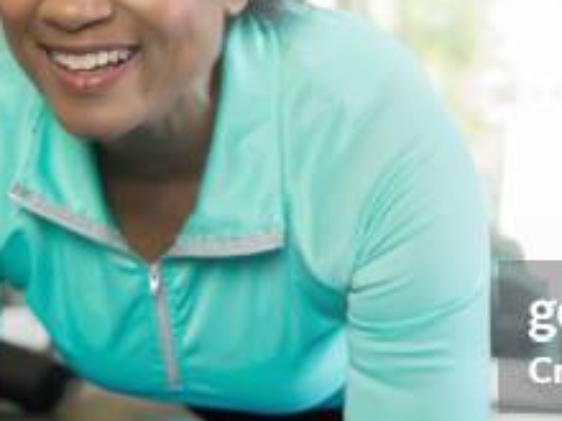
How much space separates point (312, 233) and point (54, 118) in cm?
25

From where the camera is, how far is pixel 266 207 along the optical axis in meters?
1.05

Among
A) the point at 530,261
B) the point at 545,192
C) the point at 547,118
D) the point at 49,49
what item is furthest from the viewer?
the point at 547,118

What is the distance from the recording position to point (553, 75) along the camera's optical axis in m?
3.11

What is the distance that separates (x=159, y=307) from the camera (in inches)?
44.1

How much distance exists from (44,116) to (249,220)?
8.2 inches

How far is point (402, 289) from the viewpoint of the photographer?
3.18ft

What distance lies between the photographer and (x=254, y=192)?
1.05 metres

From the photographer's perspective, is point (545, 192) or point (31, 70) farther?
point (545, 192)

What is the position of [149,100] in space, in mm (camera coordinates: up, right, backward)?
(87, -103, -987)

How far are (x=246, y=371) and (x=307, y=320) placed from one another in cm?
9

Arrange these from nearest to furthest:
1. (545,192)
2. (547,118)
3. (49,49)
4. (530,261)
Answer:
(49,49) → (530,261) → (545,192) → (547,118)

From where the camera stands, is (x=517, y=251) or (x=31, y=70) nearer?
(x=31, y=70)

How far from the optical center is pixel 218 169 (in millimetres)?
1062

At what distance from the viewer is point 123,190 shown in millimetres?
1117

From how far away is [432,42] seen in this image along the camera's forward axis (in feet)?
16.3

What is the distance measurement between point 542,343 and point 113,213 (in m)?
0.45

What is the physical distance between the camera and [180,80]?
3.28 ft

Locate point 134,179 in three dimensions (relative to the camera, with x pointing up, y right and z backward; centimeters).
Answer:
(3, -13, -112)

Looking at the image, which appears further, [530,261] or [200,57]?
[530,261]

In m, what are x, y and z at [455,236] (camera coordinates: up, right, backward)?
(-0.02, 0.14, -0.99)

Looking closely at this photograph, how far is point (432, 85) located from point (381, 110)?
10 cm

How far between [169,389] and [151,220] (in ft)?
0.82
